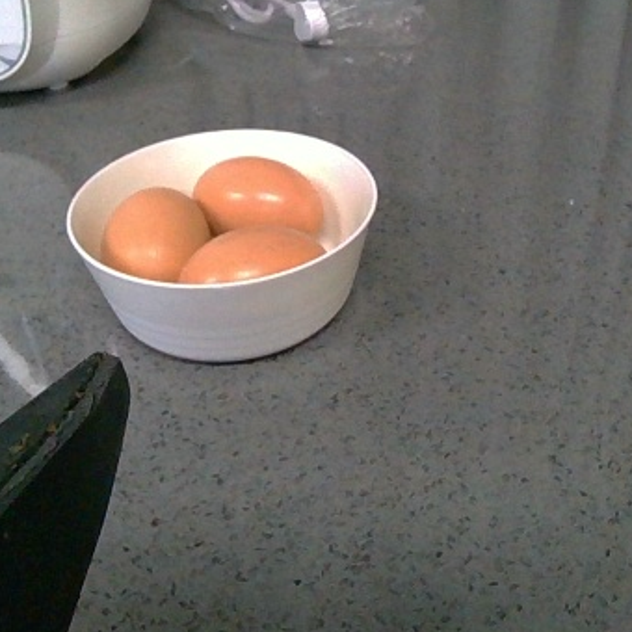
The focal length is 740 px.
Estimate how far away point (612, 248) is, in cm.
34.0
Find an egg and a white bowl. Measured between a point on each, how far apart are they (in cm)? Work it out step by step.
Egg: at (248, 253), depth ≈ 26.0 cm
White bowl: at (227, 320), depth ≈ 25.3 cm
Difference across the image ≈ 2.3 cm
Depth difference = 26.0 - 25.3 = 0.7 cm
Total distance = √(difference across the image² + depth difference²) = √(2.3² + 0.7²) = 2.4 cm
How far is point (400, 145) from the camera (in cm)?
43.2
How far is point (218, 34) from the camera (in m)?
0.616
